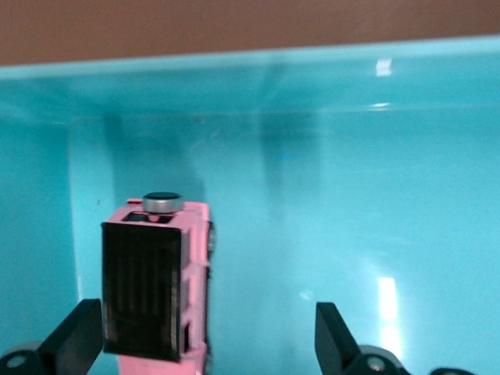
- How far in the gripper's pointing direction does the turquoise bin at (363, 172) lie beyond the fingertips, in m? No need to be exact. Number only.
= 0.05
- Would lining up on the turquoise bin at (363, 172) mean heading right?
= yep
